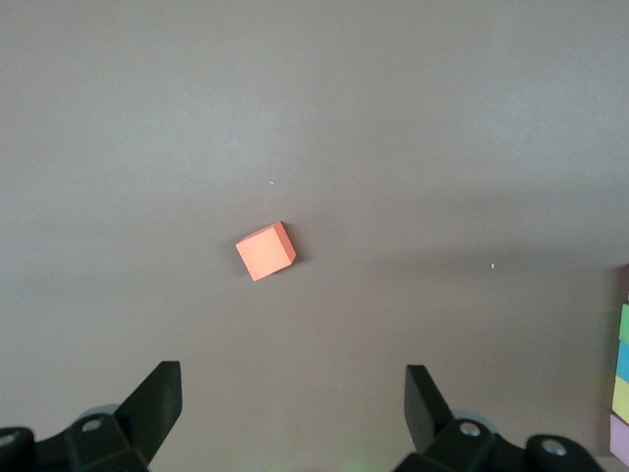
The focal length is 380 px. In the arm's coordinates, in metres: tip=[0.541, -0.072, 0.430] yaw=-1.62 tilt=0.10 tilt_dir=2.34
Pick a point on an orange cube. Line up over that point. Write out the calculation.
Orange cube: pixel (266, 252)
Going straight down, the gripper lands at: (330, 235)
Error right in the picture ≈ -0.086 m
Error up in the picture ≈ -0.012 m
Picture right, in the arm's axes = (cos(yaw), sin(yaw)) = (cos(-1.62), sin(-1.62)) = (-0.049, -0.999)
Picture up, in the arm's axes = (-sin(yaw), cos(yaw)) = (0.999, -0.049)
Move = error right × picture right + error up × picture up = -0.086 × (-0.049, -0.999) + (-0.012) × (0.999, -0.049) = (-0.008, 0.087) m
New position = tip + move = (0.541, -0.072) + (-0.008, 0.087) = (0.533, 0.015) m
Distance to move = √((-0.008)² + 0.087²) = 0.087 m
Lined up before the move (within 0.02 m)? 0.087 ≥ 0.02, so no
